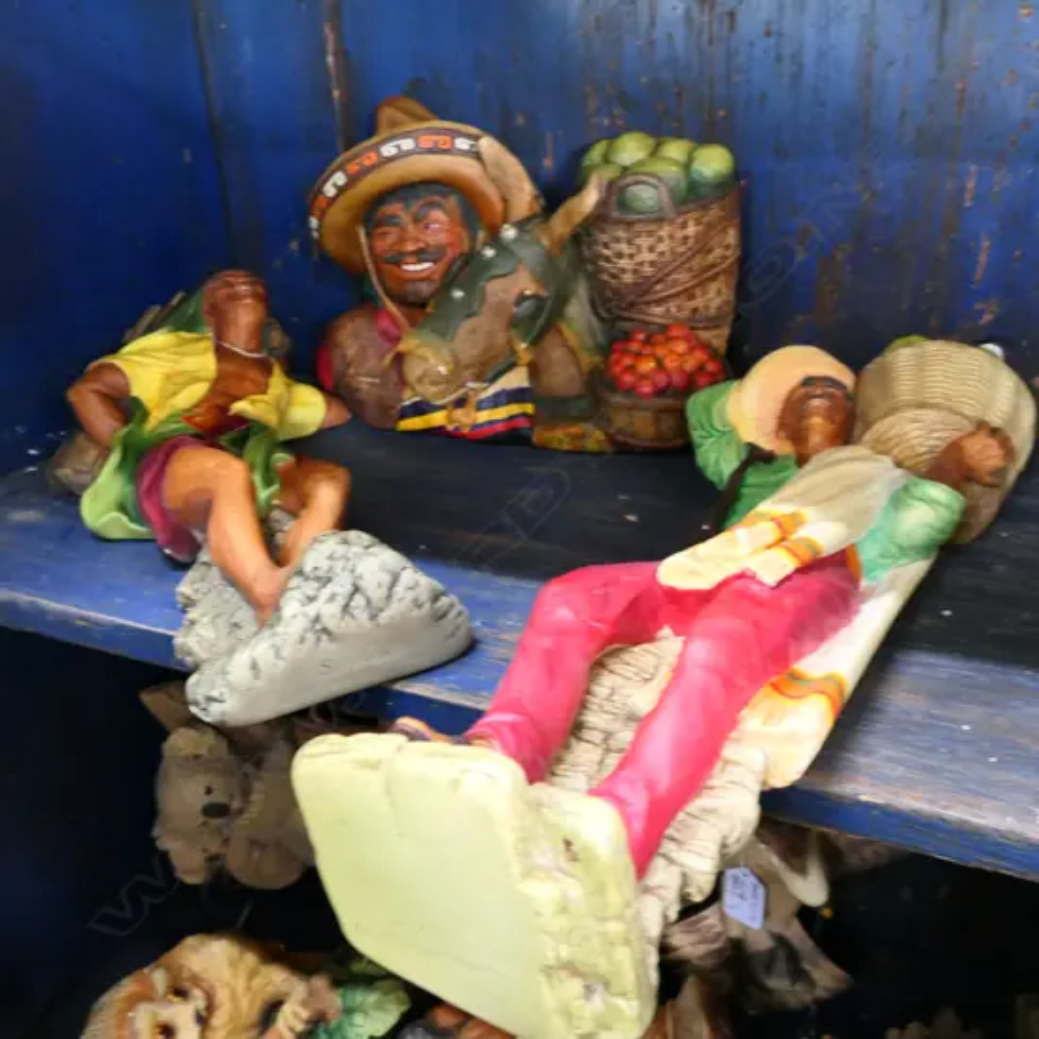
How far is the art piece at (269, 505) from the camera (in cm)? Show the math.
Endpoints: (213, 275), (443, 663)
Physical size ~ 23.7 cm
Apparent size = sqrt((443 - 213)**2 + (663 - 275)**2) = 451 px
Focal length ~ 1320 px
Distance from the camera = focal length * physical size / apparent size = 1320 * 23.7 / 451 = 69.4 cm
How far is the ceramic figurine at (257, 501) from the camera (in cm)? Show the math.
Endpoints: (135, 339), (348, 694)
Physical size ~ 21.7 cm
Apparent size = sqrt((348 - 135)**2 + (694 - 339)**2) = 414 px
Distance from the camera = focal length * physical size / apparent size = 1320 * 21.7 / 414 = 69.2 cm
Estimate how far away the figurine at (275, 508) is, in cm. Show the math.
Endpoints: (137, 338), (347, 695)
Physical size ~ 21.7 cm
Apparent size = sqrt((347 - 137)**2 + (695 - 338)**2) = 414 px
Distance from the camera = focal length * physical size / apparent size = 1320 * 21.7 / 414 = 69.2 cm
